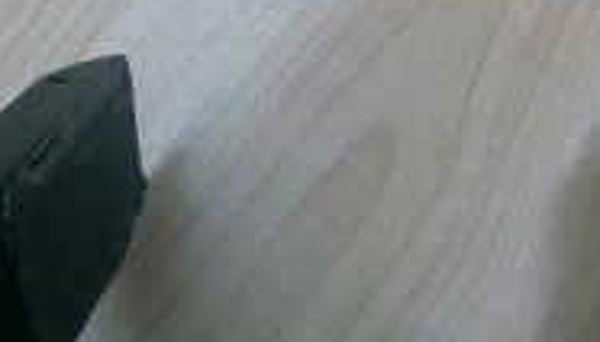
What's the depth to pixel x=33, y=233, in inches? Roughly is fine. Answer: 3 in
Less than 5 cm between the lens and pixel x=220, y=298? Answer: No
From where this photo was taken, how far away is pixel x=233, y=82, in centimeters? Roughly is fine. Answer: 11 cm
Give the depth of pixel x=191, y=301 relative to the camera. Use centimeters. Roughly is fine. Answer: 10 cm
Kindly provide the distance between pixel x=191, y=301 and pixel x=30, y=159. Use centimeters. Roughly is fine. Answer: 4 cm
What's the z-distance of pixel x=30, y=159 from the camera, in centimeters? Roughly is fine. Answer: 7 cm
